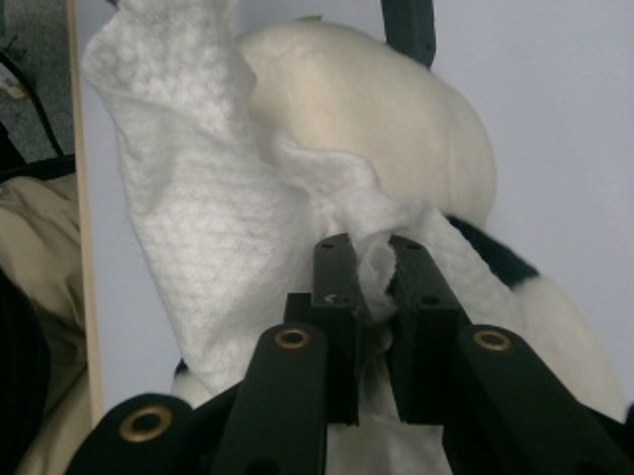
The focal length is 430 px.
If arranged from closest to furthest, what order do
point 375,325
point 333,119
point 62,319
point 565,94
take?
point 375,325, point 333,119, point 565,94, point 62,319

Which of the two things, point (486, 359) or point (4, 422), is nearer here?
point (486, 359)

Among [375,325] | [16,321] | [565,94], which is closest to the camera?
[375,325]

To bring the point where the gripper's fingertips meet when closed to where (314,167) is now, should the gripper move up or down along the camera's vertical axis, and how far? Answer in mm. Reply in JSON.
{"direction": "up", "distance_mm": 27}

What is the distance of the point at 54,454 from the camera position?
0.308m

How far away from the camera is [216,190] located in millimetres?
98

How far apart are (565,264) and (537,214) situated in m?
0.031

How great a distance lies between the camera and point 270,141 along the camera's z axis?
134 millimetres

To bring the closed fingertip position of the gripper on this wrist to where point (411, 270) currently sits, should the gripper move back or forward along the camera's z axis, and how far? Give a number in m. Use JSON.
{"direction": "back", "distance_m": 0.025}

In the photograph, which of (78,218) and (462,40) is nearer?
(462,40)

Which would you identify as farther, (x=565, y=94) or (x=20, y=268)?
(x=20, y=268)

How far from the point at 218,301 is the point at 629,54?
0.331 metres

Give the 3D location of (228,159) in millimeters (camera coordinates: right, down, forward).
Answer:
(-20, -18, 100)

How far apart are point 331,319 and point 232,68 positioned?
6.4 centimetres

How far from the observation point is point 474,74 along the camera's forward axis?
0.281 metres

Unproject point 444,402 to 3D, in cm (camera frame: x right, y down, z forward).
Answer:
(2.3, 3.0, 7.7)

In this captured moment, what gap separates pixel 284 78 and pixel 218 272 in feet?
0.325

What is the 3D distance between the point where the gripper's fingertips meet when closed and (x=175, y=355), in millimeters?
144

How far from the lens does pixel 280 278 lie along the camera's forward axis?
0.338 feet

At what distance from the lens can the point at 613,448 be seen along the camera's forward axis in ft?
0.152

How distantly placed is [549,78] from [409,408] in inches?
10.98

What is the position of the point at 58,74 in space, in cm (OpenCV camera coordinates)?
(-67.2, -42.6, 112.1)

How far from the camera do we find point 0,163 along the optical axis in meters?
0.498

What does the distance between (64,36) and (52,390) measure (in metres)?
1.169

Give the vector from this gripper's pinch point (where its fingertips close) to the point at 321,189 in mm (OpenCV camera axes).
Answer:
(-9, -21, 14)

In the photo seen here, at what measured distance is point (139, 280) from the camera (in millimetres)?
232

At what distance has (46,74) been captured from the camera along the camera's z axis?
1121mm
